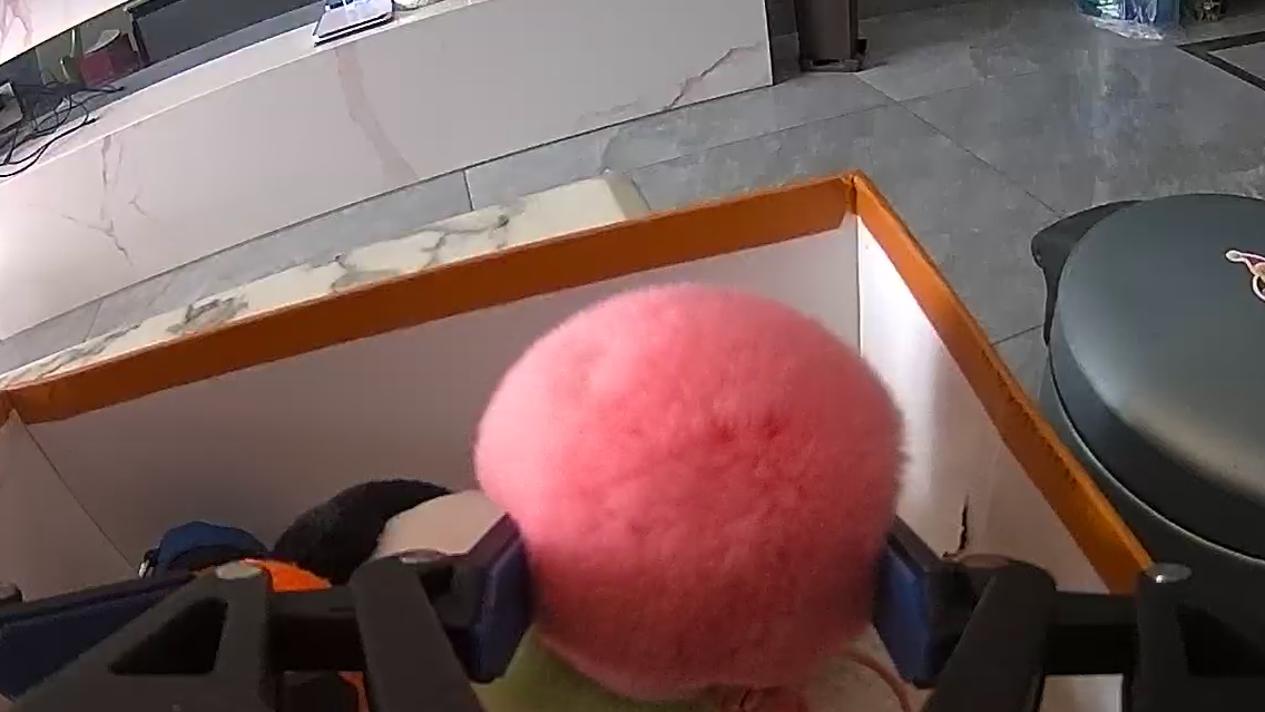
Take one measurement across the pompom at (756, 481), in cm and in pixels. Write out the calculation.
Physical size ≈ 5.7 cm
Edge pixels: (502, 510), (904, 465)
Size in the image = √((904 - 502)² + (510 - 465)²) = 405 px
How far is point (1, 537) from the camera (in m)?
0.18
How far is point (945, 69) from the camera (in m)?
1.57
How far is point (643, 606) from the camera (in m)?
0.10
